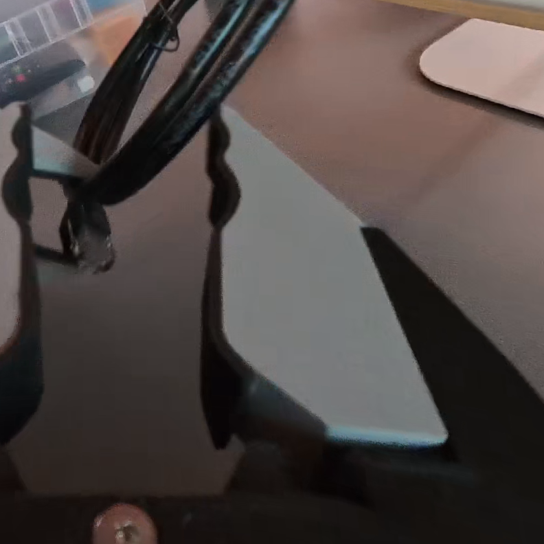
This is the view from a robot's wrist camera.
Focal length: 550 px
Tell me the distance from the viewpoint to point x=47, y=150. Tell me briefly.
From where the picture was taken, point x=47, y=150 is about 0.158 meters away.
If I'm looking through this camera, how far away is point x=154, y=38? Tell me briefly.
Relative to the camera, point x=154, y=38 sits at a depth of 0.196 meters.
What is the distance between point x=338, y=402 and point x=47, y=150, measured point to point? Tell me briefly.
Going straight from point x=338, y=402 to point x=47, y=150 covers 0.124 meters.
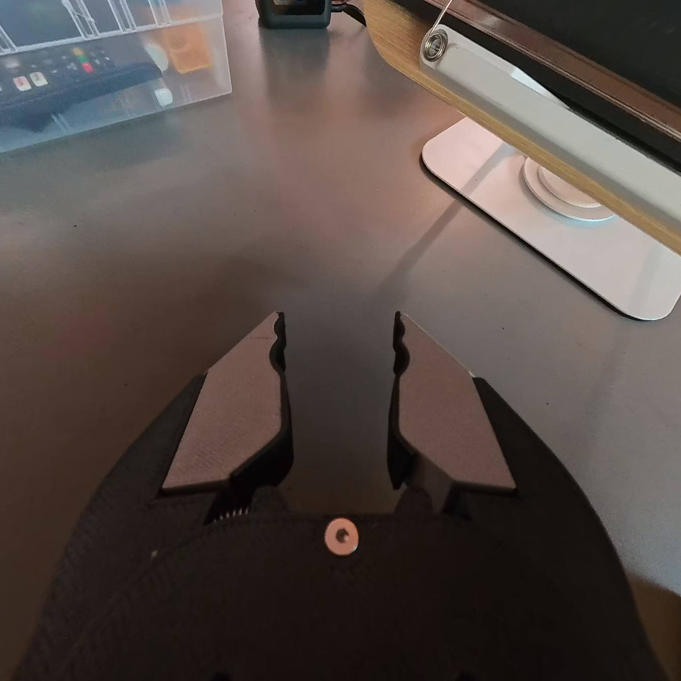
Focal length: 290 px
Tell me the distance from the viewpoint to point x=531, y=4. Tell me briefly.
From where the picture was taken, point x=531, y=4 is about 0.128 meters away.
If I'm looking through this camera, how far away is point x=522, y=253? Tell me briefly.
Relative to the camera, point x=522, y=253 sits at a depth of 0.218 meters.
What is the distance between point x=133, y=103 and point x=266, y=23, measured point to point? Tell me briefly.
Going straight from point x=133, y=103 to point x=266, y=23 covers 0.185 meters.
